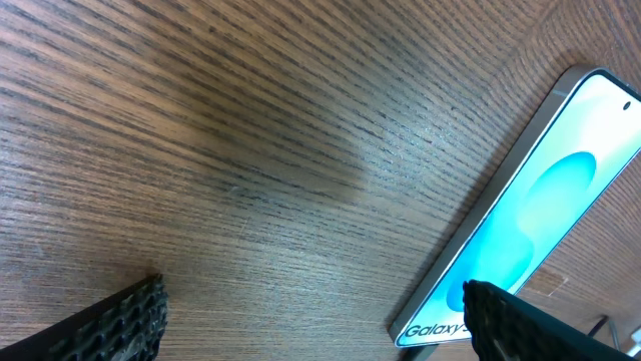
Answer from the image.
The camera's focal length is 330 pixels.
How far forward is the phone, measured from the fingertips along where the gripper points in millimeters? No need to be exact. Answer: 50 millimeters
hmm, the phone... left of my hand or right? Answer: Right
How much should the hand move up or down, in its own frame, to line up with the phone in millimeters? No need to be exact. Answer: Up by 29 millimeters
